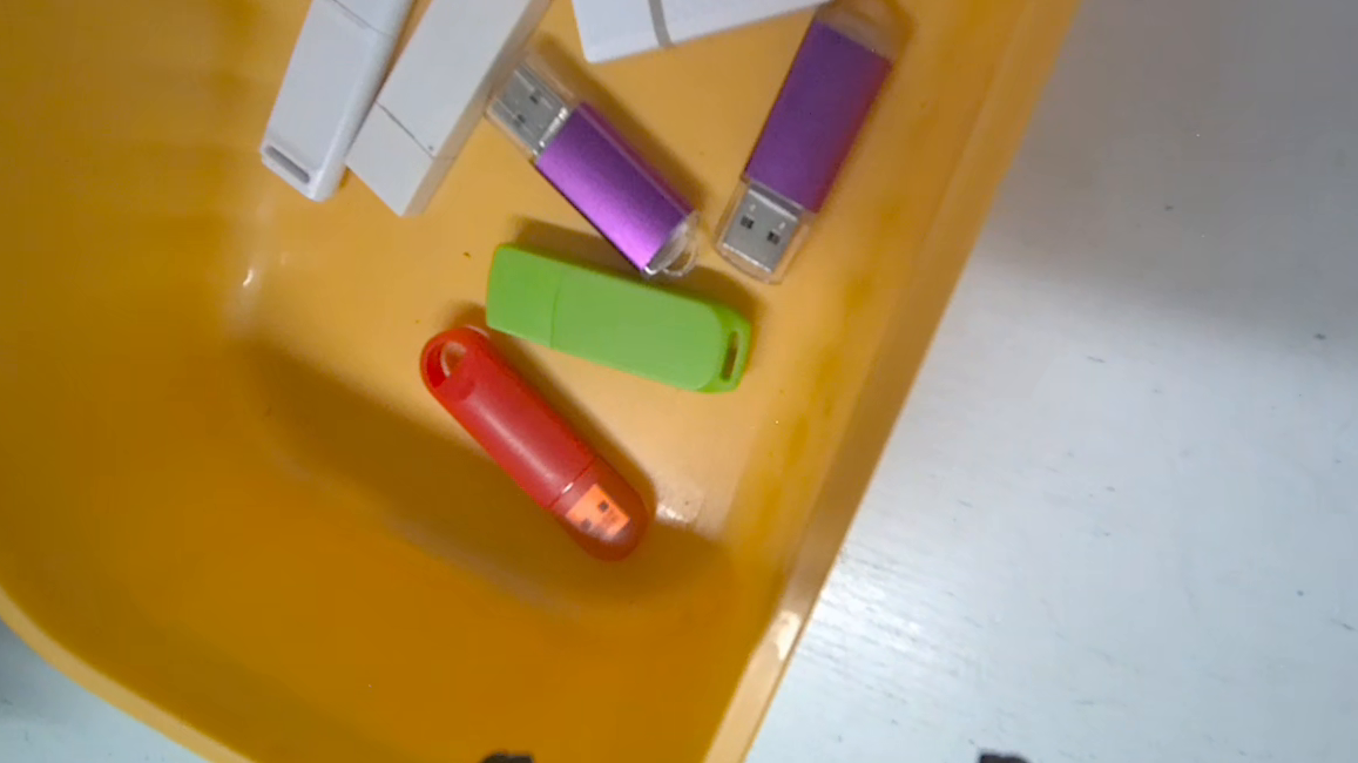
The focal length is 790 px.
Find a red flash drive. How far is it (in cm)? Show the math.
Pixel: (500, 410)
Edges: (433, 339), (634, 546)
Size in pixels = √((634 - 433)² + (546 - 339)²) = 289 px
True size ≈ 6.5 cm
Distance from the camera = focal length × true size / size in pixels = 790 × 6.5 / 289 = 17.8 cm
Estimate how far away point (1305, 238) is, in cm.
14.7
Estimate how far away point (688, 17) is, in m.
0.156
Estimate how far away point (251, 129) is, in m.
0.184
